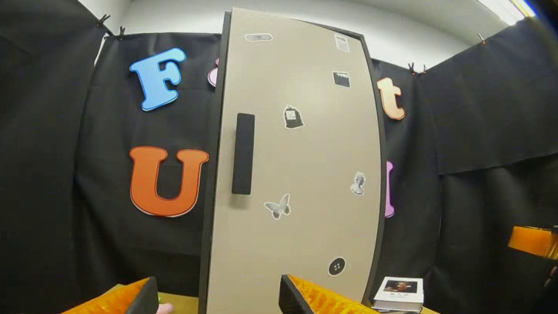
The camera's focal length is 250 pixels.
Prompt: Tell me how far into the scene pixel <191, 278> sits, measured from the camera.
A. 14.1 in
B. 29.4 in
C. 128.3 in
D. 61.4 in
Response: B. 29.4 in

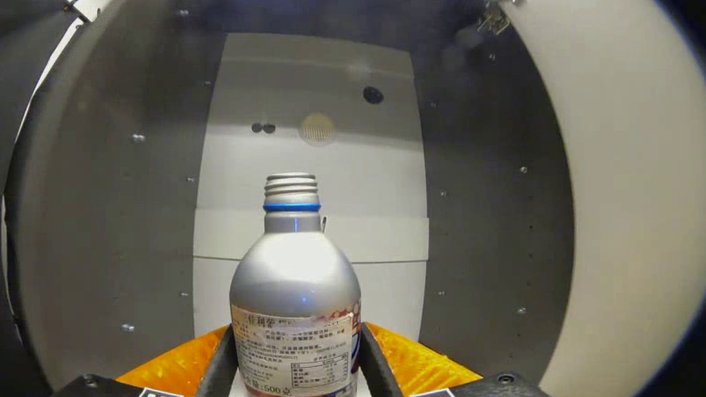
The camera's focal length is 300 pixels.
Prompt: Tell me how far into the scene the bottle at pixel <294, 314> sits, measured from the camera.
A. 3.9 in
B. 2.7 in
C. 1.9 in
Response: A. 3.9 in

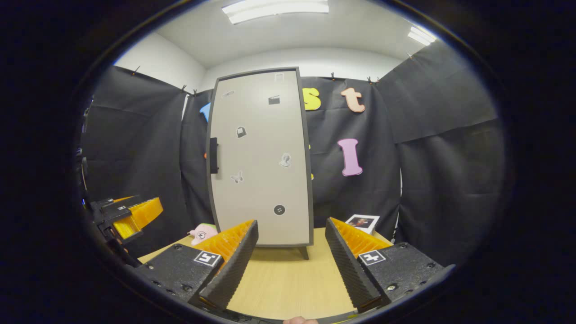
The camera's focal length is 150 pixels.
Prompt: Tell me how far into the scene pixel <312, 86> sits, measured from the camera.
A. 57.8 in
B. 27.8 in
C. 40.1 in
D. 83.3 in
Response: C. 40.1 in

